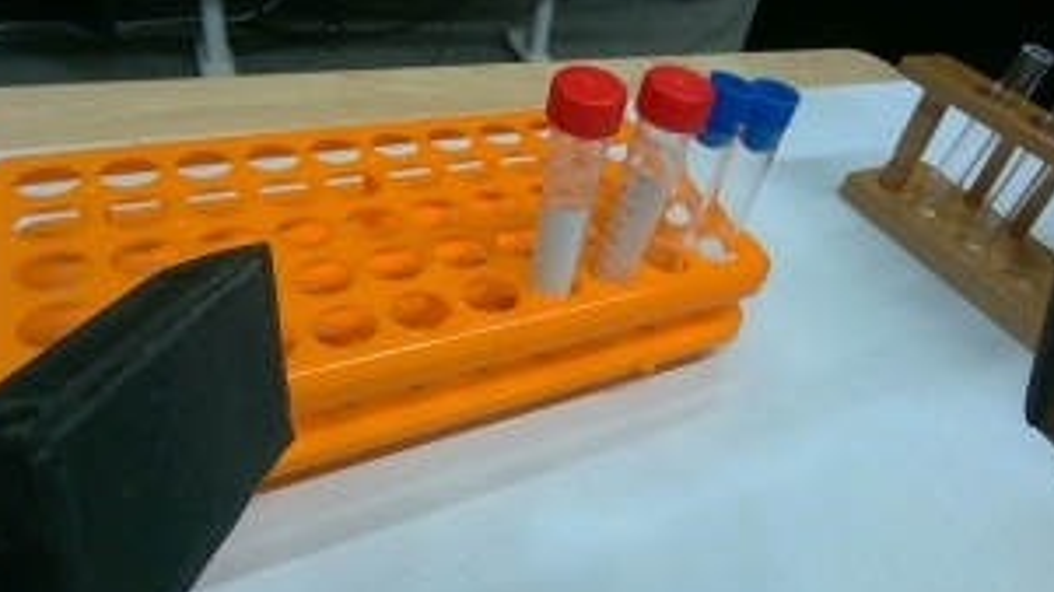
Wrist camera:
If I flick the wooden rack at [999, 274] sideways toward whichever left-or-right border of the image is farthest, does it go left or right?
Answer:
left
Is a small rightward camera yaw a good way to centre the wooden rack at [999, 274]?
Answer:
yes
